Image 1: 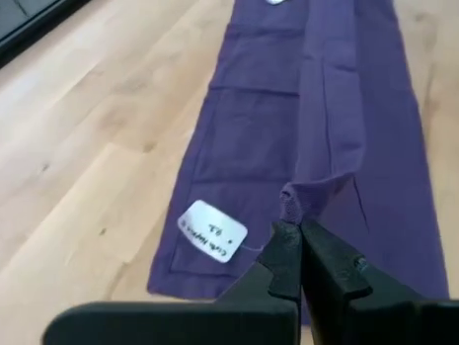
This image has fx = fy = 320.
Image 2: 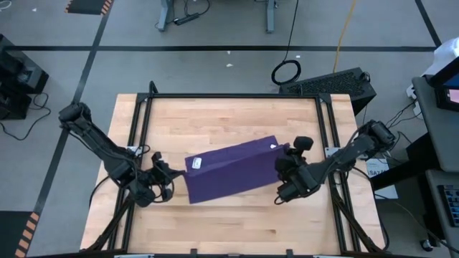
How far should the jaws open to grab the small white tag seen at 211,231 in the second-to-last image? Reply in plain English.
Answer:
About 3.7 centimeters across.
